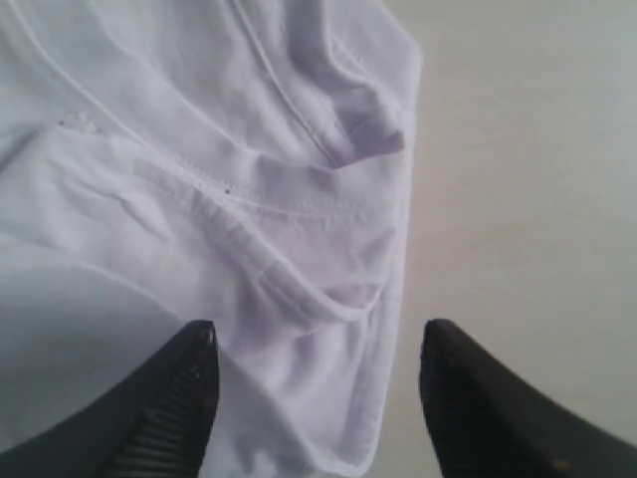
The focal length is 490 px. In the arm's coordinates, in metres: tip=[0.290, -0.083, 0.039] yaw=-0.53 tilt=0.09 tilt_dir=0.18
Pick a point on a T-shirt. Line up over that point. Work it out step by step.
T-shirt: pixel (248, 218)
Spot straight below the gripper: (311, 281)
Offset right in the image ≈ -0.020 m
Offset up in the image ≈ 0.021 m
Image right, in the arm's axes = (cos(yaw), sin(yaw)) = (cos(-0.53), sin(-0.53)) = (0.863, -0.506)
Image up, in the arm's axes = (-sin(yaw), cos(yaw)) = (0.506, 0.863)
Move = offset right · image right + offset up · image up = -0.020 · (0.863, -0.506) + 0.021 · (0.506, 0.863) = (-0.007, 0.028) m
Target = tip + move = (0.290, -0.083) + (-0.007, 0.028) = (0.283, -0.055) m
Distance to move = √((-0.007)² + 0.028²) = 0.029 m
Already lined up (within 0.02 m)? 0.029 ≥ 0.02, so no
